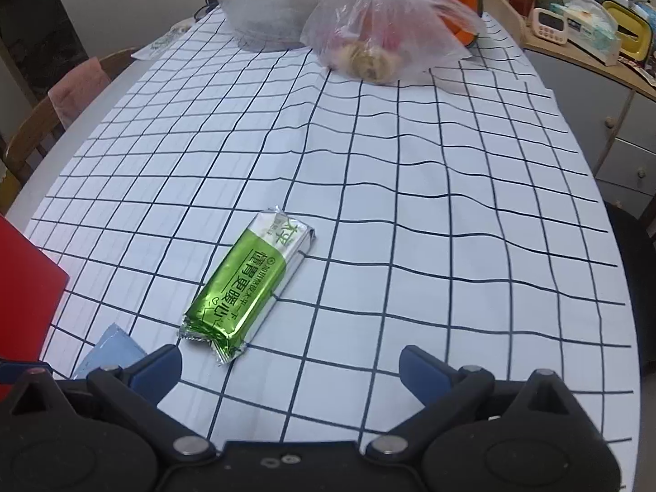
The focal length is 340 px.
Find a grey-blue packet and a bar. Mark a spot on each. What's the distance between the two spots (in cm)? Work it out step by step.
Grey-blue packet: pixel (111, 353), depth ≈ 22.6 cm
Bar: pixel (249, 285), depth ≈ 23.1 cm
Gap across the image ≈ 12.2 cm
Depth gap = 23.1 − 22.6 = 0.5 cm
Straight-line distance = √(gap across the image² + depth gap²) = √(12.2² + 0.5²) = 12.2 cm
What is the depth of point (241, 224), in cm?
28.5
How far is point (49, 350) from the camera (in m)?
0.252
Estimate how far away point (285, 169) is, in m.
0.311
